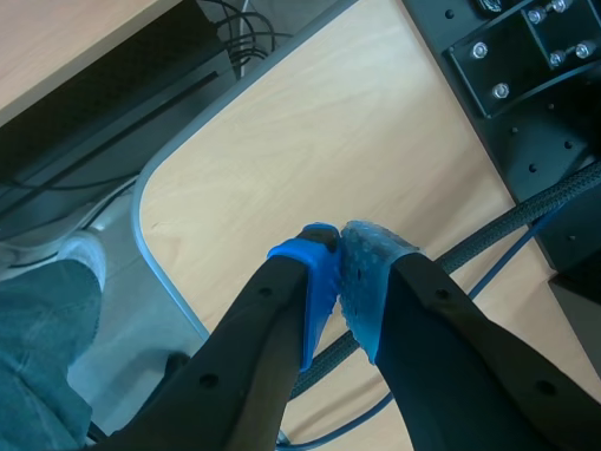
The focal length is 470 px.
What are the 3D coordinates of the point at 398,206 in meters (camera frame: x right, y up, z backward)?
(0.068, 0.014, -0.325)

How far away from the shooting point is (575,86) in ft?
1.024

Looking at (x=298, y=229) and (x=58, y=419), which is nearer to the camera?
(x=298, y=229)

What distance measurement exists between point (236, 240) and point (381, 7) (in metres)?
0.182

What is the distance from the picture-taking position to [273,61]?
0.998ft

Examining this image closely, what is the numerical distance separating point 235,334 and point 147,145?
0.631 m

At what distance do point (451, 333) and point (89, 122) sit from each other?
46.6 centimetres

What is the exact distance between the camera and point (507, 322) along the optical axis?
1.134 ft

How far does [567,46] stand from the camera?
0.276 metres

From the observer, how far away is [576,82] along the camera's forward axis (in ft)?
1.019

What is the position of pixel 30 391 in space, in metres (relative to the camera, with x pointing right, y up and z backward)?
(-0.351, -0.216, -0.594)

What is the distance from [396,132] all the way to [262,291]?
0.810 feet

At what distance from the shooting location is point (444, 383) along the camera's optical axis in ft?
0.272

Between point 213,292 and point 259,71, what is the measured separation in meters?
0.153

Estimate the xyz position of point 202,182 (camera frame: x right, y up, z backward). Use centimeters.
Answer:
(-6.6, 2.9, -31.1)

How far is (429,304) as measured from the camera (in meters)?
0.089

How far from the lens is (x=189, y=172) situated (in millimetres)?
310

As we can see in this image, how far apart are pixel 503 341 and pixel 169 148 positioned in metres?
0.272

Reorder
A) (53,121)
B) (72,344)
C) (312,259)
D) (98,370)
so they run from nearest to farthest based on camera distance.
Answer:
(312,259)
(53,121)
(72,344)
(98,370)

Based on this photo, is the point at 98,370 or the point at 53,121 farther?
the point at 98,370

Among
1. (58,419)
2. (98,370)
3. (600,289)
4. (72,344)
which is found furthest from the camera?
(98,370)

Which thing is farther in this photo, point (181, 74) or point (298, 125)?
point (181, 74)

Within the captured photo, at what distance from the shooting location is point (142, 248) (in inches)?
12.38
